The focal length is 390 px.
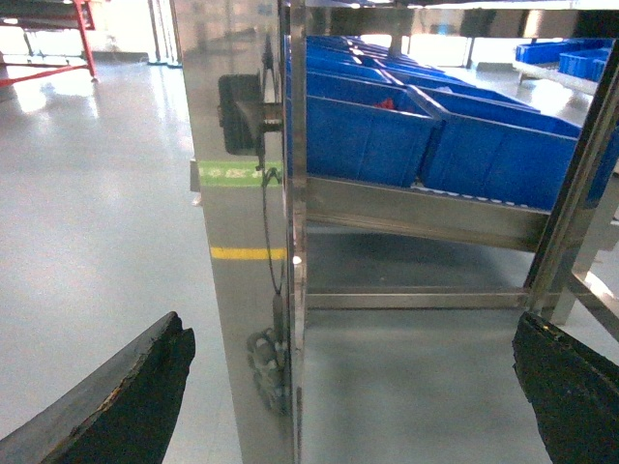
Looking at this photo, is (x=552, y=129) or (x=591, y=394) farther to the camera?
(x=552, y=129)

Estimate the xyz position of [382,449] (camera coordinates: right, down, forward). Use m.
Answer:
(0.110, 0.350, 0.650)

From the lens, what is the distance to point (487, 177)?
884mm

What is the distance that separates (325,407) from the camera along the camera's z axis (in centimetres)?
71.4

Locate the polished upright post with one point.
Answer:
(247, 243)

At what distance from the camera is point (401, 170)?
85.8 centimetres

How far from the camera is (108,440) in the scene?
0.067m

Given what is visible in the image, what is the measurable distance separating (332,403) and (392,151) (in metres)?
0.525

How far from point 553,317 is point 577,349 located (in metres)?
0.917

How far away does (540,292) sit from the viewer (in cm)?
88.2

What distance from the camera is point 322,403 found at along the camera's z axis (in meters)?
0.722

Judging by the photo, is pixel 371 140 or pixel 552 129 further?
pixel 552 129

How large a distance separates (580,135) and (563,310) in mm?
374

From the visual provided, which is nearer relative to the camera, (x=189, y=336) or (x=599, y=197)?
(x=189, y=336)

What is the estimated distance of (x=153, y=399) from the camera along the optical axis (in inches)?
3.17

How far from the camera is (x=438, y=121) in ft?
2.613

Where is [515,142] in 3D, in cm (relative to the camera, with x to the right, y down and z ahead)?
(42.9, -21.4, 84.0)

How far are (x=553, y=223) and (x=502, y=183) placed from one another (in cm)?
14.2
